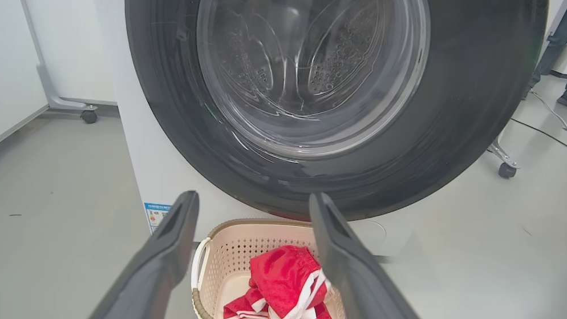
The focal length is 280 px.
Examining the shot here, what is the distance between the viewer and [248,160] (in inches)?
18.25

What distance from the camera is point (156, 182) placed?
527mm

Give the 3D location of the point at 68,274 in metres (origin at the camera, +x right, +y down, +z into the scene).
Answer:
(-0.461, 0.248, 0.539)

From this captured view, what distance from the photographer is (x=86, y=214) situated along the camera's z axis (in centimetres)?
69.1

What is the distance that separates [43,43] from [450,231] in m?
1.555

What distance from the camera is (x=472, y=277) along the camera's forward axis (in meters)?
0.671

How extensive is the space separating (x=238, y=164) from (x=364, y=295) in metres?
0.413

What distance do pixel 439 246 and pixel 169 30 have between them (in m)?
0.790

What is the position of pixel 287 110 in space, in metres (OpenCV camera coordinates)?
(0.007, -0.082, 0.486)

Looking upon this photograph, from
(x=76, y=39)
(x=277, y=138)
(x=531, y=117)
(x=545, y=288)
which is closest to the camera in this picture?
(x=277, y=138)

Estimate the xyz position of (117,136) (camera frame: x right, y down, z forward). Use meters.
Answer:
(-0.655, -0.092, 1.052)

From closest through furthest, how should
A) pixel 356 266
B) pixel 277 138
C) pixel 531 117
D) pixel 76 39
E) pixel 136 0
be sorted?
pixel 356 266, pixel 136 0, pixel 277 138, pixel 76 39, pixel 531 117

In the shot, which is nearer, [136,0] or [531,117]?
[136,0]

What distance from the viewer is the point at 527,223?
2.852 feet

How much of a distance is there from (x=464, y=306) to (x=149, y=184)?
2.330 feet

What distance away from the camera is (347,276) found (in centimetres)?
7.0

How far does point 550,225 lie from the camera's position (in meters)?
0.878

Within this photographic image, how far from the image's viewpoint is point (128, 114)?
0.452 meters

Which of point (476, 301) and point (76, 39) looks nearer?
point (476, 301)

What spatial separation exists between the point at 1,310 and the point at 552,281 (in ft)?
4.006

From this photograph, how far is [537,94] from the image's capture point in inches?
83.49

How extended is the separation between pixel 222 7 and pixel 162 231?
1.303 feet
